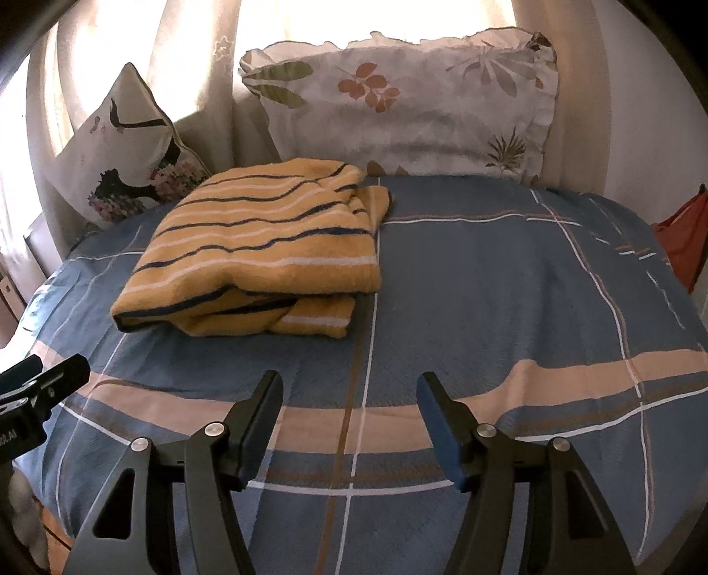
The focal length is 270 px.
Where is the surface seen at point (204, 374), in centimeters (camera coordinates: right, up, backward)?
(-9.6, -4.6, -16.0)

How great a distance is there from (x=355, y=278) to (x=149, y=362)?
0.168 metres

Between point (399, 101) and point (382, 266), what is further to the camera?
point (399, 101)

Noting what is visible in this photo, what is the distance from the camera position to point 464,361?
0.490 ft

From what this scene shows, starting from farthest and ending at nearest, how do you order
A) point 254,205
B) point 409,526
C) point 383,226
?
point 383,226 → point 254,205 → point 409,526

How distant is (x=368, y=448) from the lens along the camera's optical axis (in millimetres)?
121

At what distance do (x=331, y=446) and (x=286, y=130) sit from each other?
40.1 centimetres

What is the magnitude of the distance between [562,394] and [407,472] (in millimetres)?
97

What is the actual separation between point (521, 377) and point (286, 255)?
0.150 meters

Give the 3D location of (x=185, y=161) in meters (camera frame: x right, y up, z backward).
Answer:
(-0.284, 0.248, -0.365)

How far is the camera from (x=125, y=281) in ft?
0.831

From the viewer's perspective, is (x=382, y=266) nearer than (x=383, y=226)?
Yes

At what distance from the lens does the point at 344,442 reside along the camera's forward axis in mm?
124

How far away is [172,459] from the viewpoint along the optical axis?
6.1 cm

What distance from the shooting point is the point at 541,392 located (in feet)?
0.389

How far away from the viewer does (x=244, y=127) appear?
1.205 feet

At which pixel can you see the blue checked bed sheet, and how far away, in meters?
(496, 283), 0.190 meters

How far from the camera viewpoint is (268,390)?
0.319 feet
